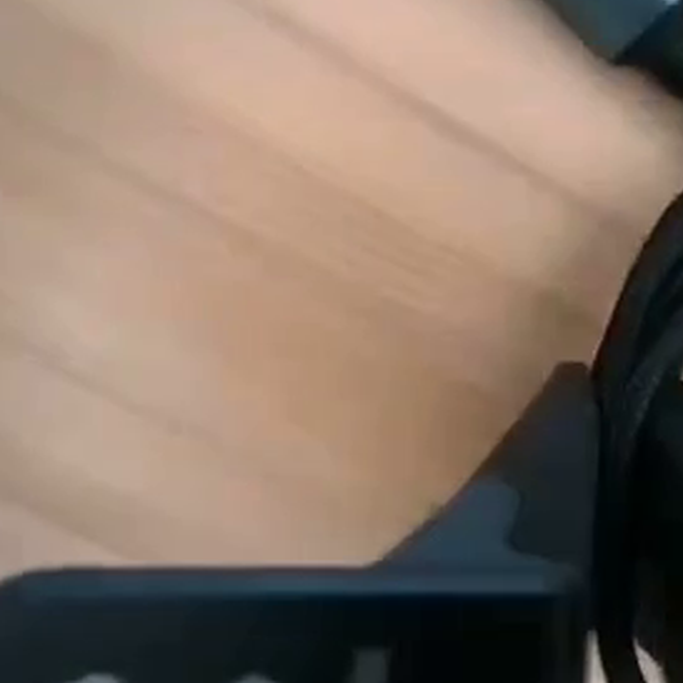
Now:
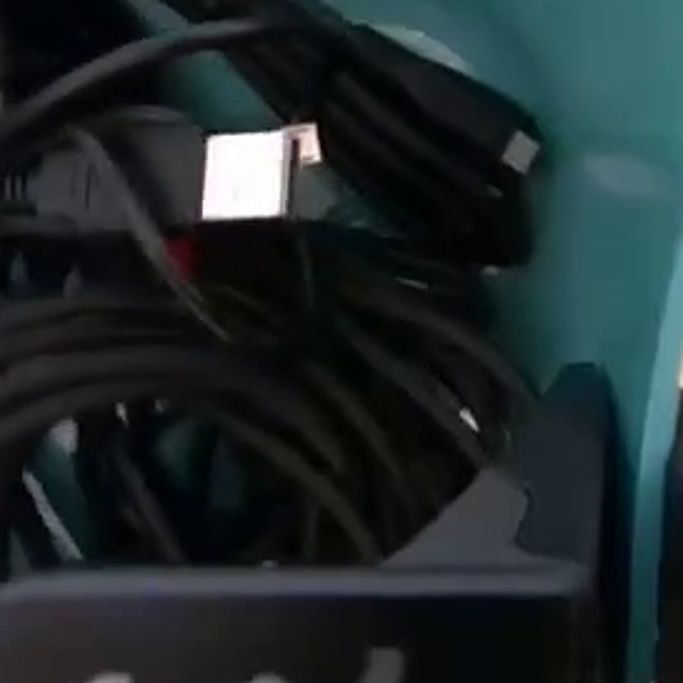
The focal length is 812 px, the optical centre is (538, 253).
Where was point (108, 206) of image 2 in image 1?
out of view
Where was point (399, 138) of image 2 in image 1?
out of view
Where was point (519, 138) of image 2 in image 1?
out of view
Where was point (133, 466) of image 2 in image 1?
out of view
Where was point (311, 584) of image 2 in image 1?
on the gripper
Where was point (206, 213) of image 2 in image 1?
out of view
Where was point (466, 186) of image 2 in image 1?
out of view
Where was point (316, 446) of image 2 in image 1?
moved
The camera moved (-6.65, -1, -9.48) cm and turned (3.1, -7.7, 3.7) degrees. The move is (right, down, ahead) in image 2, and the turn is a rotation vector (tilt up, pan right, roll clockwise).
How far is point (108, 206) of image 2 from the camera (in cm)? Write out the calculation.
In image 1: out of view, so can't triangulate
Depth by eye ≈ 12.9 cm
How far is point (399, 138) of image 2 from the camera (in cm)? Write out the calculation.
In image 1: out of view, so can't triangulate
Depth by eye ≈ 14.3 cm
